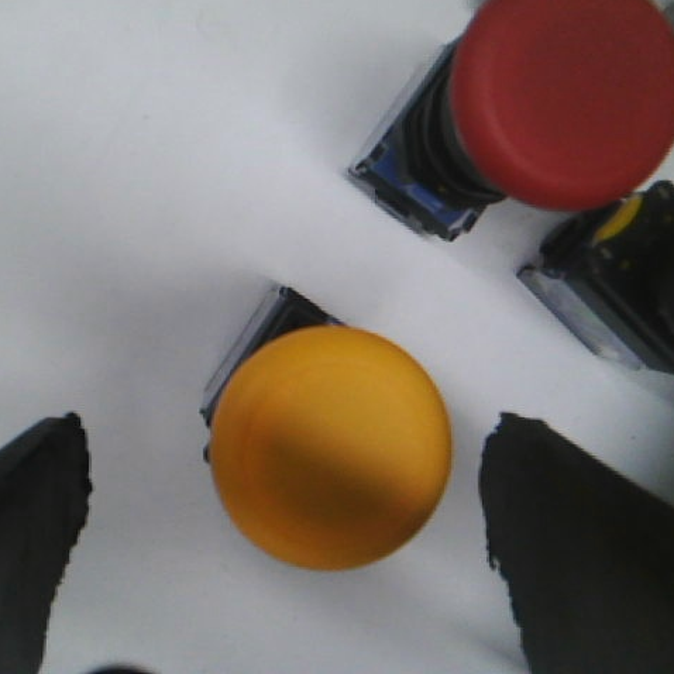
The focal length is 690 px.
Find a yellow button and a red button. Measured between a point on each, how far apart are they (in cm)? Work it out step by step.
Yellow button: pixel (330, 444), depth ≈ 10.7 cm
Red button: pixel (567, 85), depth ≈ 10.9 cm
Offset across the image ≈ 6.7 cm
Depth offset = 10.9 - 10.7 = 0.2 cm
Straight-line distance = √(offset across the image² + depth offset²) = √(6.7² + 0.2²) = 6.7 cm
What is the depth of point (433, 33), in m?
0.181
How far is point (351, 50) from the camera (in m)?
0.179
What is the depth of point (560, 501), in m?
0.093
